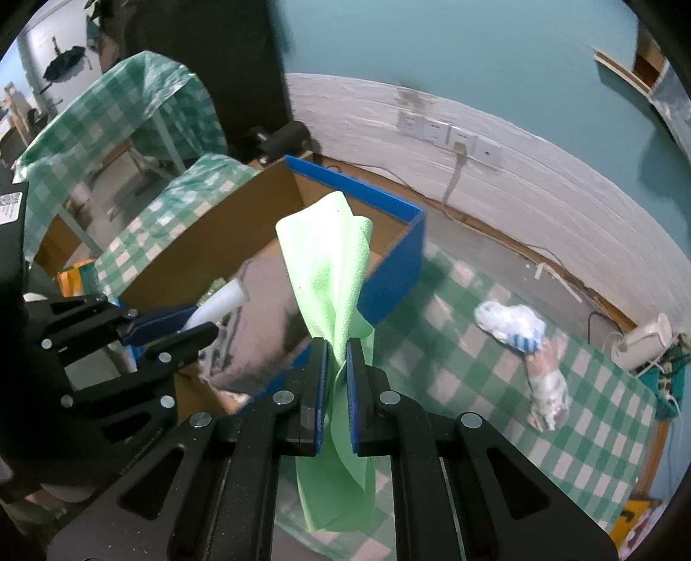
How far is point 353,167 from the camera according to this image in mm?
1028

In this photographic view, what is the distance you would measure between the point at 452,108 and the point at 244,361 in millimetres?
783

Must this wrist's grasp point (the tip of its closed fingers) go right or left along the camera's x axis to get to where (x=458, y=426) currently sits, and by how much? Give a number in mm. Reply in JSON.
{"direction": "right", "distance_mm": 35}

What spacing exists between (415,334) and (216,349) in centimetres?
22.8

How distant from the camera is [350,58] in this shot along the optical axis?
24.79 inches

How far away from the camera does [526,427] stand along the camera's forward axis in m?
0.230

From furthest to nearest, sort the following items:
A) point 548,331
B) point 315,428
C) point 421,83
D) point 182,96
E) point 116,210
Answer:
point 116,210
point 421,83
point 182,96
point 548,331
point 315,428

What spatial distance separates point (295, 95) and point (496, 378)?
1123 millimetres

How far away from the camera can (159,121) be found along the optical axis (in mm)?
476

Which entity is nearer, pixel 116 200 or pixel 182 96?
pixel 182 96

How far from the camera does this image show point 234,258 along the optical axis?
0.372 meters

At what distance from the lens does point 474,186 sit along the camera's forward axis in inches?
29.10

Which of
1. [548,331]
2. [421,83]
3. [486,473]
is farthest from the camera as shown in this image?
[421,83]

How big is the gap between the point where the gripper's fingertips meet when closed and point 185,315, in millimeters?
104

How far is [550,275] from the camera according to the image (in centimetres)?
71.1

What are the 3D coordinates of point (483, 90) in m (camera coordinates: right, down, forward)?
(0.387, -0.493, 0.482)

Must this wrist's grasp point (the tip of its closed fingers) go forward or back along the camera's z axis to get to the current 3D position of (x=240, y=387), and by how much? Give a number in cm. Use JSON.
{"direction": "forward", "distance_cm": 10.0}

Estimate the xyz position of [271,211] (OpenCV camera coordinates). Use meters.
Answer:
(-0.094, -0.100, 0.379)

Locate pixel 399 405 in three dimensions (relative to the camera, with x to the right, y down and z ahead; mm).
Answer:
(20, 38, 73)

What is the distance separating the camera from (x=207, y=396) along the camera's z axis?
11.10 inches

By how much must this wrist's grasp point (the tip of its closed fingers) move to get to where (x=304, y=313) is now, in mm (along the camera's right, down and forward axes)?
(-16, -19, 5)

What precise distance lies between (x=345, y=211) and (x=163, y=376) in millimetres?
132

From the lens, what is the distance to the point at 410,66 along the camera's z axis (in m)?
0.553

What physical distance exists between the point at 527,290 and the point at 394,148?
662 millimetres

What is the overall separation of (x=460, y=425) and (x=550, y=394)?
0.276 metres

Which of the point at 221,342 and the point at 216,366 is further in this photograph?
the point at 221,342

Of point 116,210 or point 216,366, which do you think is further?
point 116,210
